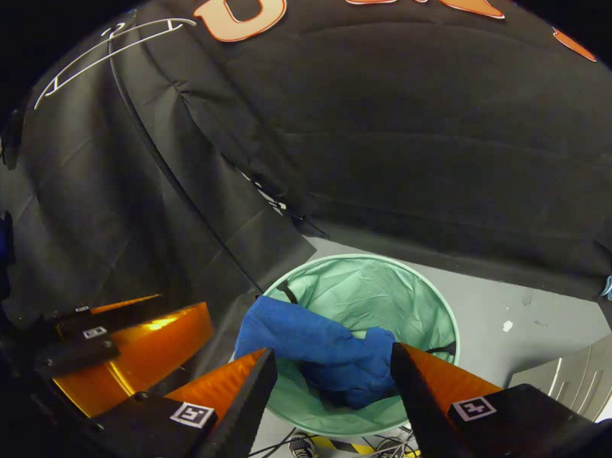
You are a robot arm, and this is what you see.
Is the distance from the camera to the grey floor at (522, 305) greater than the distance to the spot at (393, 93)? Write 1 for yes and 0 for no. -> 1
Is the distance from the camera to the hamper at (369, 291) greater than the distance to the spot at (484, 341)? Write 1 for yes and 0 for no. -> 0
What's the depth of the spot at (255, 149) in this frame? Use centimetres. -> 89.4 centimetres
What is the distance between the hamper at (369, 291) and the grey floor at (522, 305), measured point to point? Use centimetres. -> 81.0 centimetres
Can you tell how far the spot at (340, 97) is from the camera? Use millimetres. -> 598 millimetres
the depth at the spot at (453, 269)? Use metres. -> 0.932 metres
